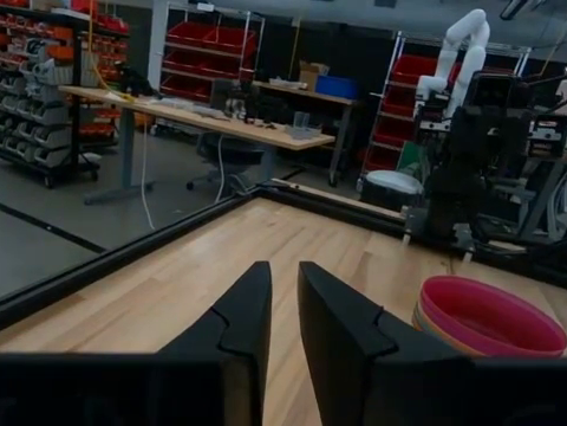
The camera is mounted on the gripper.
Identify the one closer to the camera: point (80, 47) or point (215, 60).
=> point (80, 47)
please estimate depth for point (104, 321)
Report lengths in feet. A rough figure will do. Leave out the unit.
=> 1
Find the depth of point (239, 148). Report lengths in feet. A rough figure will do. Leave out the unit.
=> 10
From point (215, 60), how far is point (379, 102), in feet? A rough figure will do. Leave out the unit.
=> 7
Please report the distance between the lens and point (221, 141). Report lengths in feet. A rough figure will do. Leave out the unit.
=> 10
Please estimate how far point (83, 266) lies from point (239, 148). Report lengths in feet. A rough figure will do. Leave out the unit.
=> 9
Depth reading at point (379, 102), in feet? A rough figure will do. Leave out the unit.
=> 16
